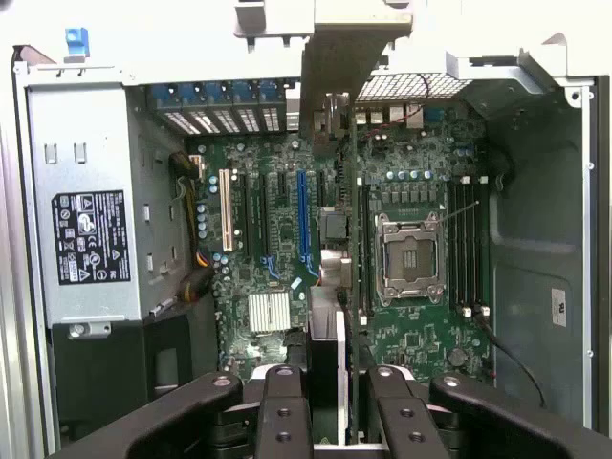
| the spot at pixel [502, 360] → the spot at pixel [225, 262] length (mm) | 320 |
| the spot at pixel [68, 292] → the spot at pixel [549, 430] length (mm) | 286 |
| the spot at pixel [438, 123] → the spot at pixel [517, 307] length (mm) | 209 |
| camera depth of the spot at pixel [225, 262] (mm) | 404 |
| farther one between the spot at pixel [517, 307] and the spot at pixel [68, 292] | spot at pixel [517, 307] |
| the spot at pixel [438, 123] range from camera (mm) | 412 |
